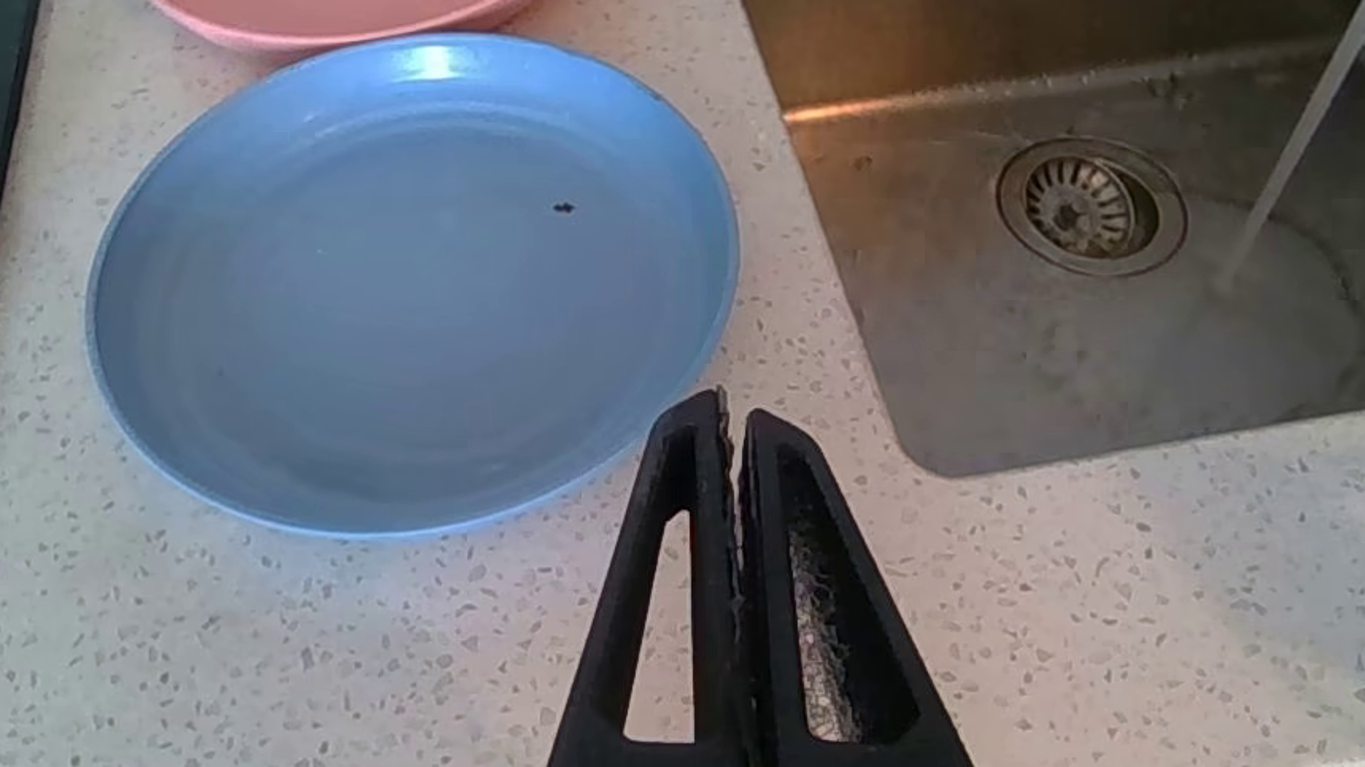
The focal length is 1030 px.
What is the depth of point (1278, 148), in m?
0.674
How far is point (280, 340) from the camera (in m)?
0.333
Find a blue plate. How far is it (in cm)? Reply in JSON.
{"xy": [418, 256], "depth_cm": 35.0}
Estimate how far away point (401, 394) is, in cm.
32.5
